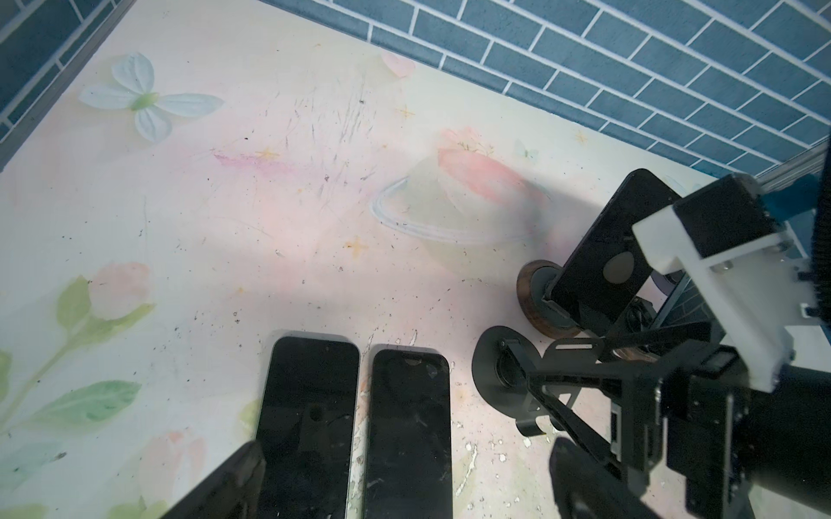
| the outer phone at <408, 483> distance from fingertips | 16.7 cm. |
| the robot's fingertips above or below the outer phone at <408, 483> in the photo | Above. |
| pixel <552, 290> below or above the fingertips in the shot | Above. |
